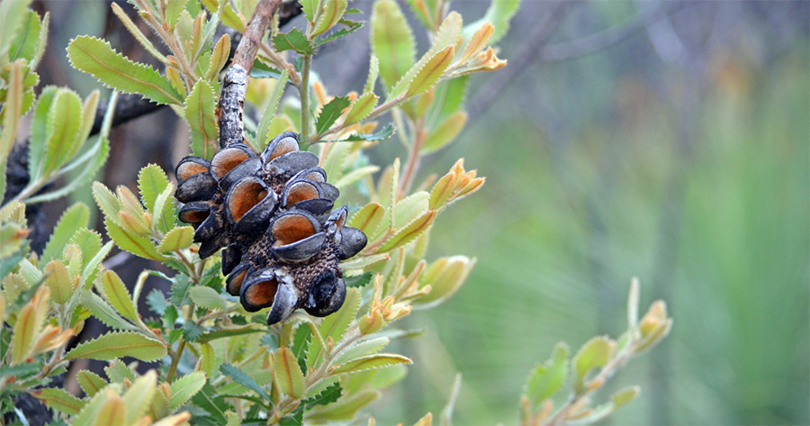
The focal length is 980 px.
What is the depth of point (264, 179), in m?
0.443
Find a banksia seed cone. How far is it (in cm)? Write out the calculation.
Position in the image: (270, 225)
Edges: (198, 157), (340, 304)
Size in the image = √((340 − 198)² + (304 − 157)²) = 204 px
Actual size ≈ 9.2 cm
Distance from the camera = focal length × actual size ÷ size in the image = 980 × 9.2 ÷ 204 = 44.2 cm
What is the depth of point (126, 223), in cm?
45.7
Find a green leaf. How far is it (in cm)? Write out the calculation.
Position in the image: (120, 70)
Edges: (67, 45), (182, 101)
Size in the image = √((182 − 67)² + (101 − 45)²) = 128 px
Actual size ≈ 6.2 cm
Distance from the camera = focal length × actual size ÷ size in the image = 980 × 6.2 ÷ 128 = 47.5 cm
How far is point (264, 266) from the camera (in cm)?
43.8
